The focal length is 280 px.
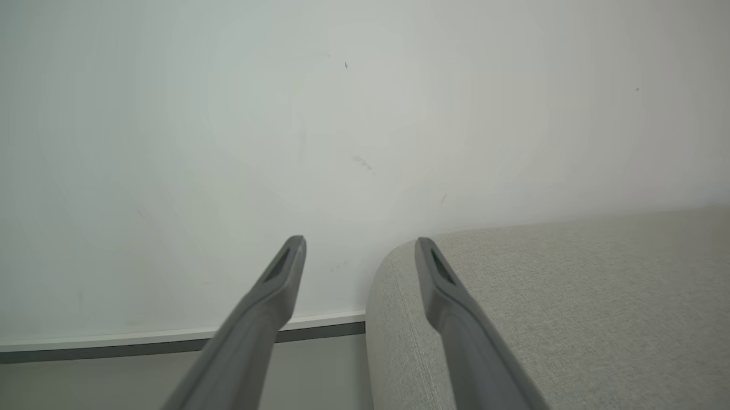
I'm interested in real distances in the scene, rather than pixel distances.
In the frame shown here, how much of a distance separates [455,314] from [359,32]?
48.5 centimetres

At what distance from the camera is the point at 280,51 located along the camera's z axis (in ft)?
1.42

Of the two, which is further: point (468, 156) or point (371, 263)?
point (371, 263)

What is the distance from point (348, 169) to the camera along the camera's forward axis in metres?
0.53

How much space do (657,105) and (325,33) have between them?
0.65m

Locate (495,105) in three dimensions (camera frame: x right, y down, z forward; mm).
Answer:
(245, -223, 497)

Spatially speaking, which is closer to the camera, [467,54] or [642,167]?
[467,54]

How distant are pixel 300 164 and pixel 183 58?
0.784 ft

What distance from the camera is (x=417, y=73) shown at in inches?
18.22

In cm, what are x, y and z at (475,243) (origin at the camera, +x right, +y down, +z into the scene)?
(16.7, 2.4, 40.4)

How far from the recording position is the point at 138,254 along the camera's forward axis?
1.844 ft

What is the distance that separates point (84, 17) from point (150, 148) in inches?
8.07

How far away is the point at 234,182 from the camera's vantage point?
20.35 inches

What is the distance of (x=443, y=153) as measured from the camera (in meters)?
0.53

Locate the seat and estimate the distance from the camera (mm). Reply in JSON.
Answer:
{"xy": [570, 295], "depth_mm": 278}

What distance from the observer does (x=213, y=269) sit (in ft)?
1.95

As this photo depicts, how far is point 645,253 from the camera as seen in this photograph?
31.6 centimetres

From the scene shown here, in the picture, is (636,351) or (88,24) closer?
(636,351)
